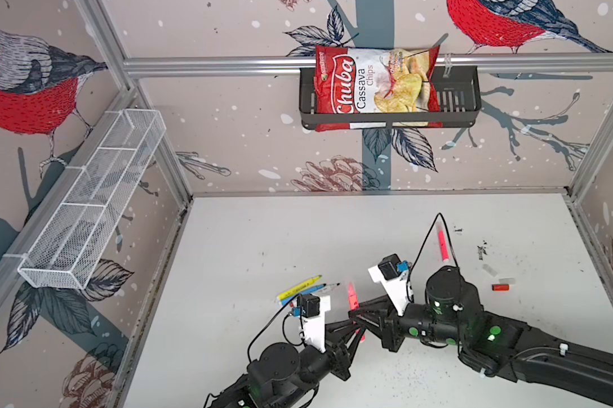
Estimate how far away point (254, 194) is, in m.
1.274
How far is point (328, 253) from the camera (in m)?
1.093
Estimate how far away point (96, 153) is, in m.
0.815
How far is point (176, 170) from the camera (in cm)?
120.7
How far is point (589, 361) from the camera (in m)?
0.506
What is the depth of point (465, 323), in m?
0.582
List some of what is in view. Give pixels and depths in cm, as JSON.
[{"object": "red cassava chips bag", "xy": [347, 79], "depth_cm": 89.1}, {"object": "yellow highlighter pen", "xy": [307, 282], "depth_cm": 102.4}]
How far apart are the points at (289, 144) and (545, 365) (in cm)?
86.1
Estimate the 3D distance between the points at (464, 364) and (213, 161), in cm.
92.1
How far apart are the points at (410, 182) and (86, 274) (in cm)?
86.4
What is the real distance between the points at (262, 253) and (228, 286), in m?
0.124
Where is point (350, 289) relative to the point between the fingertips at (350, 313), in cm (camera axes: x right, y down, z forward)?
0.1, -4.6, -2.5
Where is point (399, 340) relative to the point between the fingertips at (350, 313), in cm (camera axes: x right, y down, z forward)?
8.2, 3.3, -5.6
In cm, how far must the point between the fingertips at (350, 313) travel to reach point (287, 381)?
19.5
